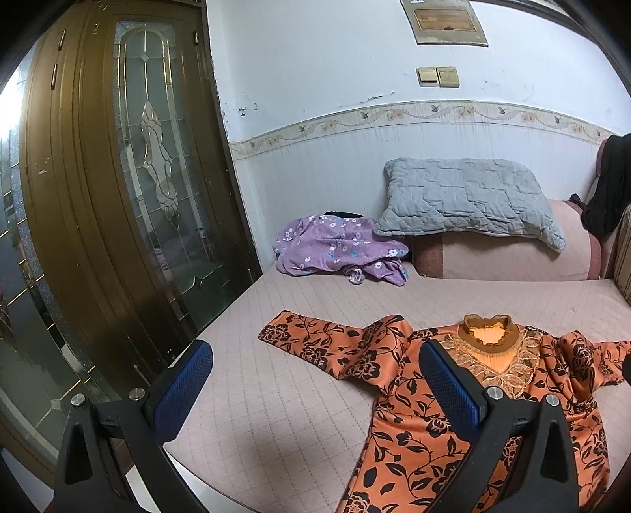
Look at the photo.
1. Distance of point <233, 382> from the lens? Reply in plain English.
The depth is 17.8 inches.
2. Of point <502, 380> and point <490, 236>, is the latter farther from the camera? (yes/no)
Yes
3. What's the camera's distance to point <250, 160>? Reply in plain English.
Around 46.1 inches.
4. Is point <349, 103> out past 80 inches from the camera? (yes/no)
No
